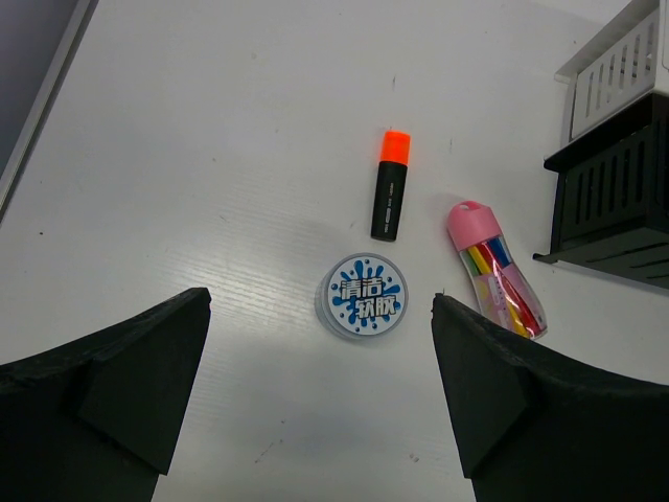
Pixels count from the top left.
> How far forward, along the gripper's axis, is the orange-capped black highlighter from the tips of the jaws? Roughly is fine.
214 mm more.
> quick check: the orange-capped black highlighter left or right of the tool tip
From what I can see, right.
